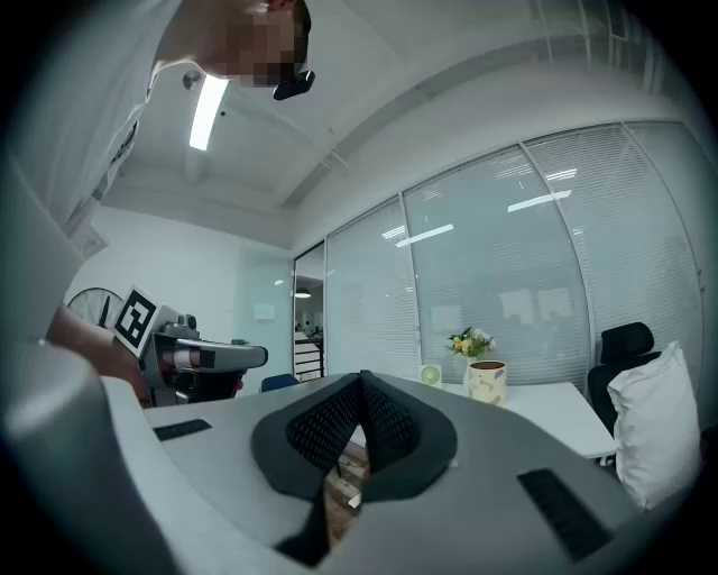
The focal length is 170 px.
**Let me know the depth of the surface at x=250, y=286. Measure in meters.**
2.027

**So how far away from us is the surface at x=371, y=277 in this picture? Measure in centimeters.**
147.1

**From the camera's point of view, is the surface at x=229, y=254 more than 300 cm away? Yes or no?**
No.

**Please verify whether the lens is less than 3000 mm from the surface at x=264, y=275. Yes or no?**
Yes.

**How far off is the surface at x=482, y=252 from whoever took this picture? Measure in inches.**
35.0

